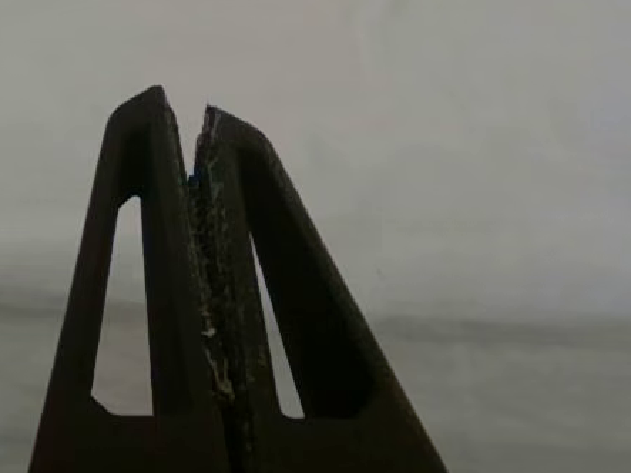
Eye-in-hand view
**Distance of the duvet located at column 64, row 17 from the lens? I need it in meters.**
0.278 meters

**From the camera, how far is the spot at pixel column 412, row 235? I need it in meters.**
0.281 meters

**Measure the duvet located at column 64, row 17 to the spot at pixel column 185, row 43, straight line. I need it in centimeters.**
3.9 centimeters

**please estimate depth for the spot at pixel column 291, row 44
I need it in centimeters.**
29.2 centimeters

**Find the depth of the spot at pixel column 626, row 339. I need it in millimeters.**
302 millimeters

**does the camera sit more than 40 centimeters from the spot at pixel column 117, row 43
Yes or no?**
no

